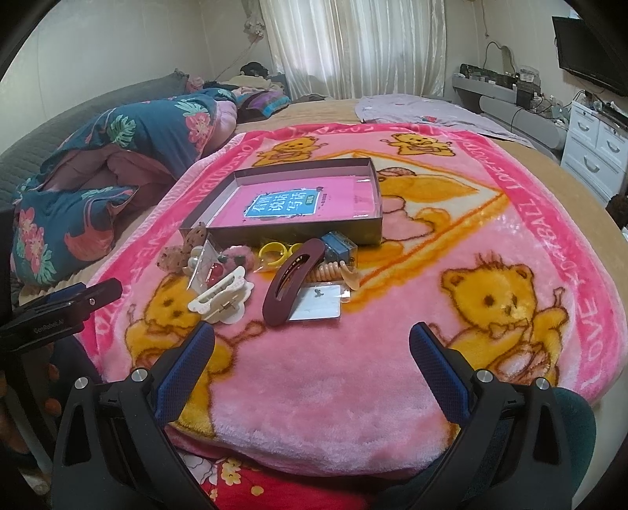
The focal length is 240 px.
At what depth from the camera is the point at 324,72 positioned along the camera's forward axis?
6.932 ft

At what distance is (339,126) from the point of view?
0.748 m

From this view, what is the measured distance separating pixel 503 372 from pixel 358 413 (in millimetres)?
141

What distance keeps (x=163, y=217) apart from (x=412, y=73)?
9.522ft

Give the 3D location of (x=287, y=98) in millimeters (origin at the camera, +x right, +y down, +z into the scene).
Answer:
(-175, -1161, 1467)

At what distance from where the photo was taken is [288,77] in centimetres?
216.5

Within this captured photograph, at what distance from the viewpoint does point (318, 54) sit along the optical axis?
1.958 meters

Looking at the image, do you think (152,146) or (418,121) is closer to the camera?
(152,146)

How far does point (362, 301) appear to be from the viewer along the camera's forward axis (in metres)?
0.238

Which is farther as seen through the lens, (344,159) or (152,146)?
(152,146)

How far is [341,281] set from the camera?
0.828ft

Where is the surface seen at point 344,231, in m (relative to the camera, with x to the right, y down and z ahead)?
(0.041, -0.032, 0.293)

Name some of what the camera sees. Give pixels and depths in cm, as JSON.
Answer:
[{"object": "maroon barrette", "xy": [293, 279], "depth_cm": 24.0}, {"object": "shallow brown box", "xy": [298, 234], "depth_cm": 30.2}]

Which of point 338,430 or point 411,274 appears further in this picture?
point 411,274

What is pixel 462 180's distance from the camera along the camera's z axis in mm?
401

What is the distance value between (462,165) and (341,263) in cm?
44.2

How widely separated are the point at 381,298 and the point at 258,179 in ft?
1.267

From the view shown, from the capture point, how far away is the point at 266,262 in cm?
29.8
